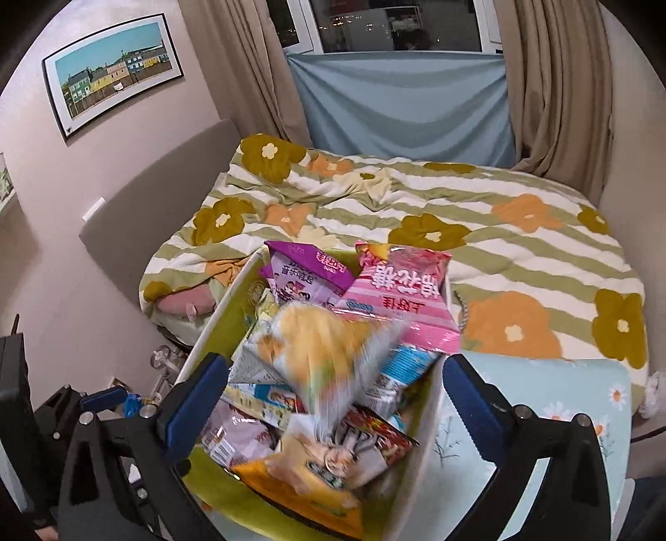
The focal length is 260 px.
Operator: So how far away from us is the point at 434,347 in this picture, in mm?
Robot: 207
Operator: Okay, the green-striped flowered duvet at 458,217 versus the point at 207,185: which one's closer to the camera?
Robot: green-striped flowered duvet at 458,217
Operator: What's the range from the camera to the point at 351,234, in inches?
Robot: 31.4
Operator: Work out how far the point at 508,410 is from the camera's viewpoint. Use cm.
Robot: 6.3
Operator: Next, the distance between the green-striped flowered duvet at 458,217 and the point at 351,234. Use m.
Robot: 0.364
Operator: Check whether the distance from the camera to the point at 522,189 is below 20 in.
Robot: no
